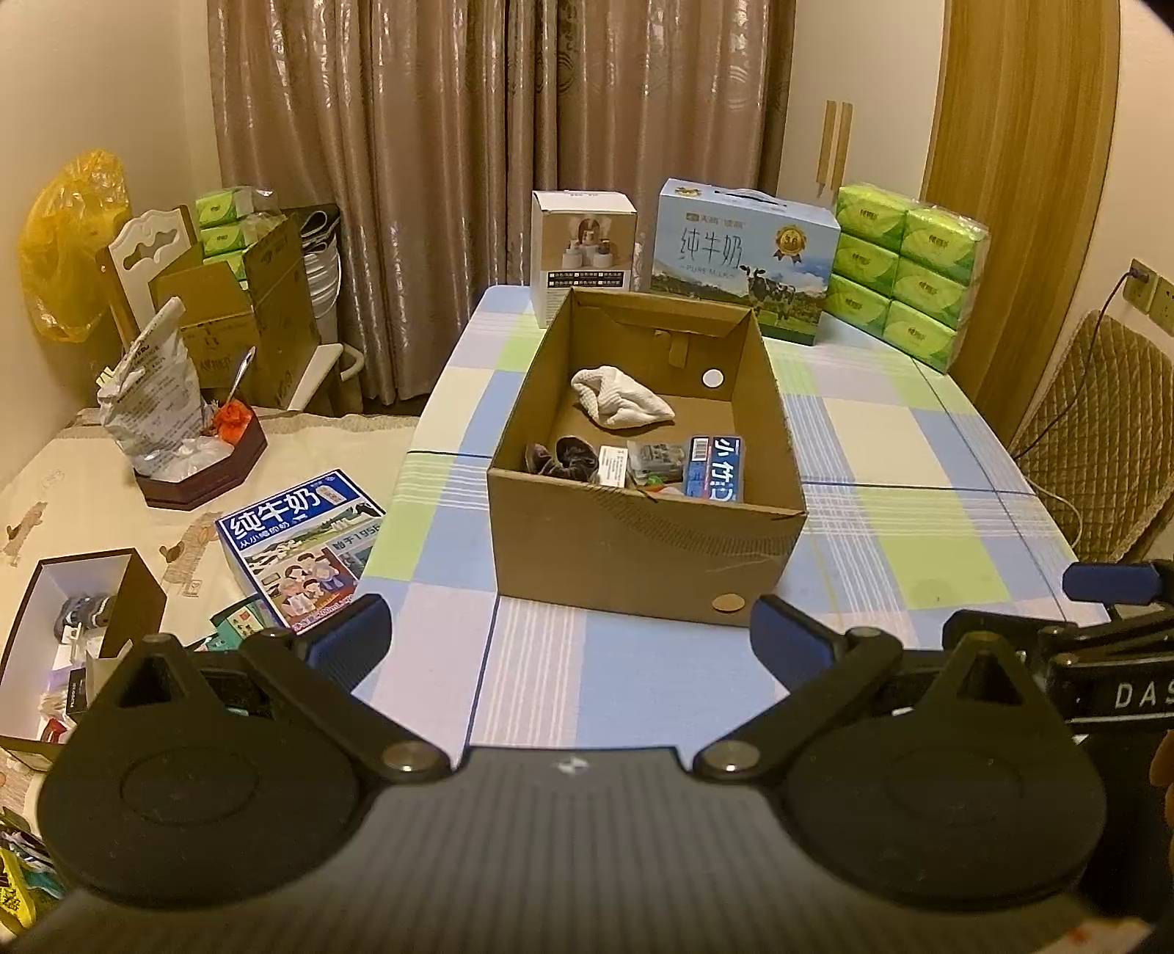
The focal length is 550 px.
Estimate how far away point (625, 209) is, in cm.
69.7
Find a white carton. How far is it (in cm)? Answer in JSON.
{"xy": [584, 254], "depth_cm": 72.4}
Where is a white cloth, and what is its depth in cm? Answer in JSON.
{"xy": [621, 397], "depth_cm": 58.8}
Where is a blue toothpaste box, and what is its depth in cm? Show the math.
Location: (714, 468)
Edge pixels: (684, 467), (742, 469)
Span in pixels = √((742 − 684)² + (469 − 467)²) = 58 px
Physical span ≈ 5.3 cm
Distance = focal length × physical span / span in pixels = 550 × 5.3 / 58 = 50.3 cm
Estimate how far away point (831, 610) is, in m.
0.427
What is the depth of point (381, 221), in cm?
155.5
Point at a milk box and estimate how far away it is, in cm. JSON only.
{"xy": [301, 547], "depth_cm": 66.9}
